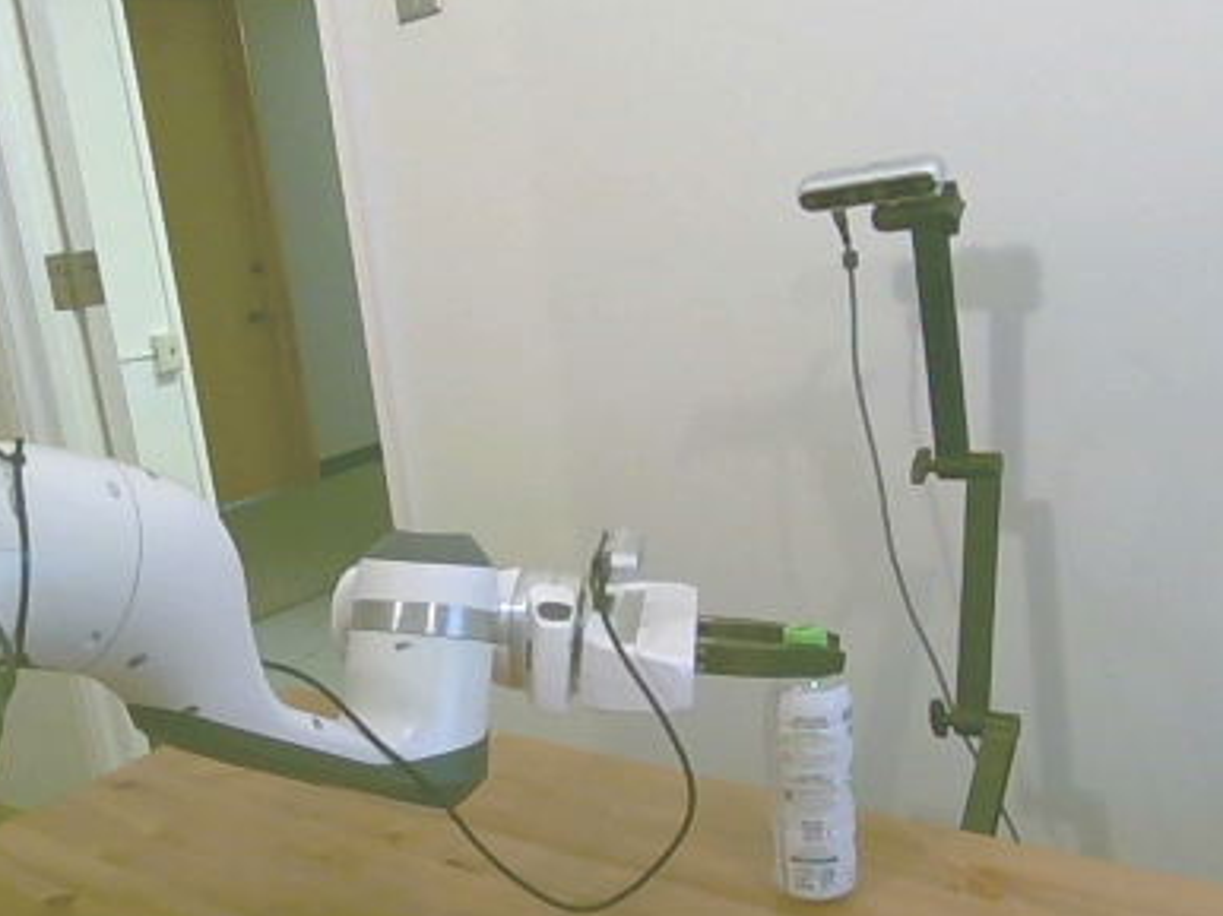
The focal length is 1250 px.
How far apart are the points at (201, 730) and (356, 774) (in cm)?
10.8
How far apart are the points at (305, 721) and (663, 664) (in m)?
0.22
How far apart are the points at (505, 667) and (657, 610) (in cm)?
11.8
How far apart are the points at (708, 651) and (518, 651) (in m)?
0.13
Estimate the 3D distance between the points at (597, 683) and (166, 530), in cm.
29.6
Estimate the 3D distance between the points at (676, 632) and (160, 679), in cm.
34.9
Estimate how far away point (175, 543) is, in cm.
64.7
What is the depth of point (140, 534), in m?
0.63
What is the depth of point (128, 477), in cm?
65.0
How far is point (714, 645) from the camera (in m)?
0.84
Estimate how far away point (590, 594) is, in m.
0.87
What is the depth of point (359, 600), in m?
0.80
